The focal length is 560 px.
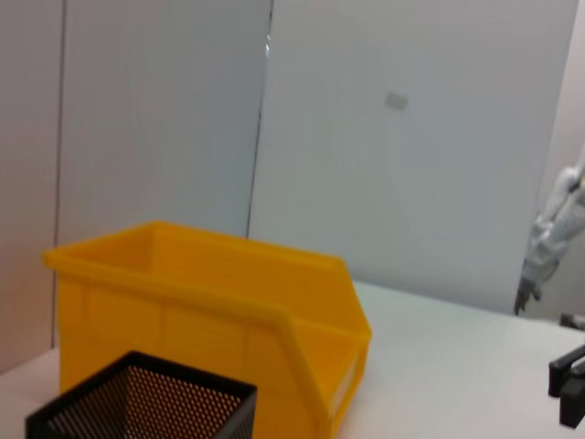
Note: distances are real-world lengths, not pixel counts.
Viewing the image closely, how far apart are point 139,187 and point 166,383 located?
1.137 feet

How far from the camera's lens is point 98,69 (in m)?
0.505

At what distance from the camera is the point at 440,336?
25.69 inches

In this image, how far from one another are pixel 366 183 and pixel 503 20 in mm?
276

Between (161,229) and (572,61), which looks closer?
(161,229)

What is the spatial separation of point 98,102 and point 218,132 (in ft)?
0.795

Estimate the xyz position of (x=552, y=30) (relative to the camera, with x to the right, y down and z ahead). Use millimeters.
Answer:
(335, -241, 709)

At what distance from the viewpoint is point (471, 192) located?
0.775 m

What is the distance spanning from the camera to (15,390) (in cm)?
44.0

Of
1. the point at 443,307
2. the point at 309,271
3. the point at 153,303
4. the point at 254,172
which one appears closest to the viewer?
the point at 153,303

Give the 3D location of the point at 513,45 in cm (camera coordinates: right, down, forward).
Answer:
(29.2, -22.8, 72.6)

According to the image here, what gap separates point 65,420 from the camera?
24.5cm

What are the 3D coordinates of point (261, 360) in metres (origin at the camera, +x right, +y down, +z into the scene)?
(-0.016, 0.090, 0.359)

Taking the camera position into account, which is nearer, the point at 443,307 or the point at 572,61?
the point at 443,307

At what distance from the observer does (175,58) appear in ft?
2.028

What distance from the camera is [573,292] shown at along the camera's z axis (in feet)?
8.089

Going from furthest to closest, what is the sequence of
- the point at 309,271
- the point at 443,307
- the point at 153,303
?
the point at 443,307 → the point at 309,271 → the point at 153,303

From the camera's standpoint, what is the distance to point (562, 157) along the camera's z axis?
2426 millimetres

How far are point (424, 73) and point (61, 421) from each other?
0.663m

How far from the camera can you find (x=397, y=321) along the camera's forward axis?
0.682m

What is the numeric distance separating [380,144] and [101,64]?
0.424 metres

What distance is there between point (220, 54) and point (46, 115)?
0.304 metres

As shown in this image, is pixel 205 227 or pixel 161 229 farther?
pixel 205 227
